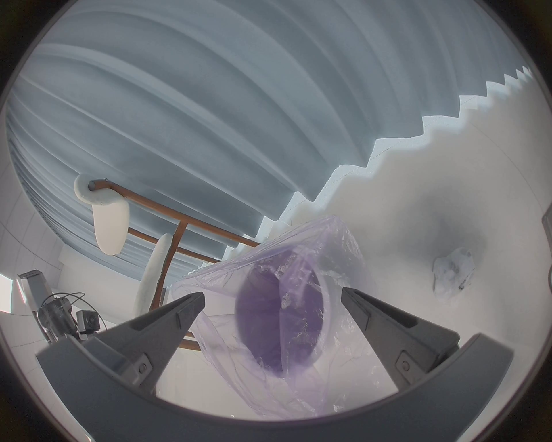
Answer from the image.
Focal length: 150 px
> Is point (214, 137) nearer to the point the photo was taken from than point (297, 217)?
yes
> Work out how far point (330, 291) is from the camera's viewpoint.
17 cm
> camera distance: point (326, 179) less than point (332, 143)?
no
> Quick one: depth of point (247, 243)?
64 cm
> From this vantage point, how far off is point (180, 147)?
40 cm
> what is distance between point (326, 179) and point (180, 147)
52 cm
